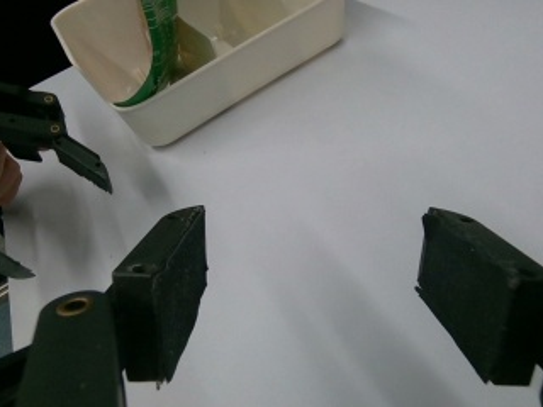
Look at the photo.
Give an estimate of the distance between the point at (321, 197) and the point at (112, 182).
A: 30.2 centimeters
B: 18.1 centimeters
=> B: 18.1 centimeters
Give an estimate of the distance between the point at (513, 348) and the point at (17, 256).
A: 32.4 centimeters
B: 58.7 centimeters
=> A: 32.4 centimeters
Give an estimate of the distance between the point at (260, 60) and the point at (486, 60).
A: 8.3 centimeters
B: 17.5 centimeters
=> B: 17.5 centimeters
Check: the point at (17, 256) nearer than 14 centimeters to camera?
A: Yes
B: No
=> B: No
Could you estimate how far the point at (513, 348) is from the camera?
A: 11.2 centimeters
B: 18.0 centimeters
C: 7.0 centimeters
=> C: 7.0 centimeters
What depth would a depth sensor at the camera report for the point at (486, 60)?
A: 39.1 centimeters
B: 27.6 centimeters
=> B: 27.6 centimeters
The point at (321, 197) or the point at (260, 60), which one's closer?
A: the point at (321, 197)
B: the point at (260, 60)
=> A: the point at (321, 197)
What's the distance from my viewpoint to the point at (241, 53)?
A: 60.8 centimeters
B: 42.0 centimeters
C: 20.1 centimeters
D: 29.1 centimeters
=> D: 29.1 centimeters
